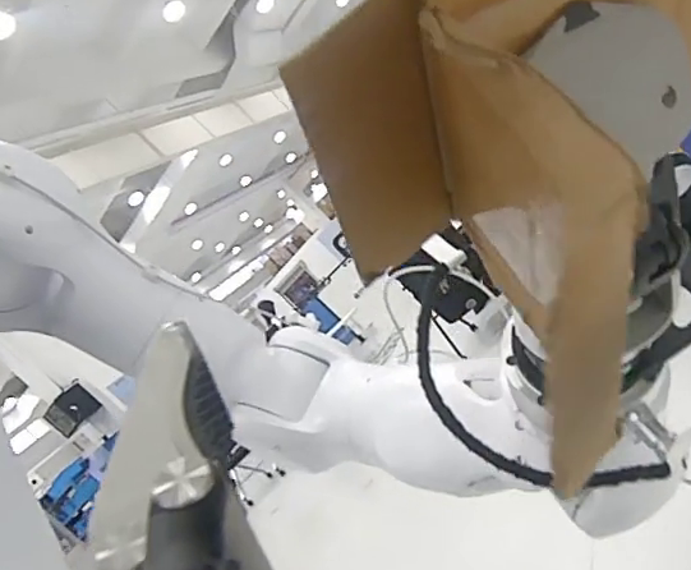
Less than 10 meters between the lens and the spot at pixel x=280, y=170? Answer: yep
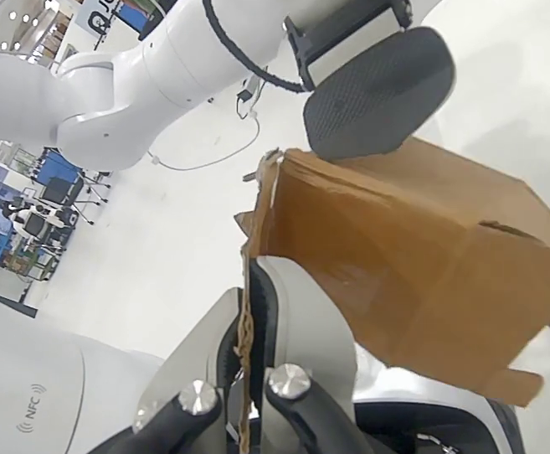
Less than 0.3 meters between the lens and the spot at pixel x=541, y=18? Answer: nope
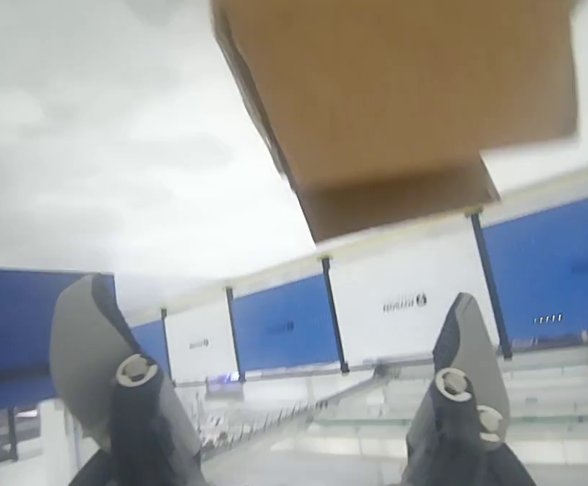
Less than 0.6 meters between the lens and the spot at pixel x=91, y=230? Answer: yep
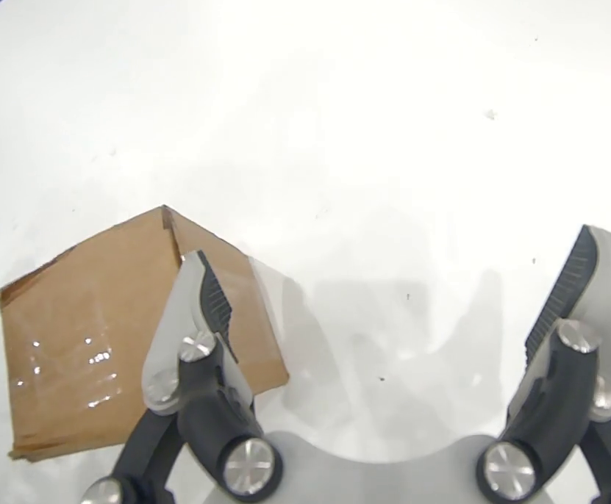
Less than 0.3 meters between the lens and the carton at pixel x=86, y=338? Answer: yep
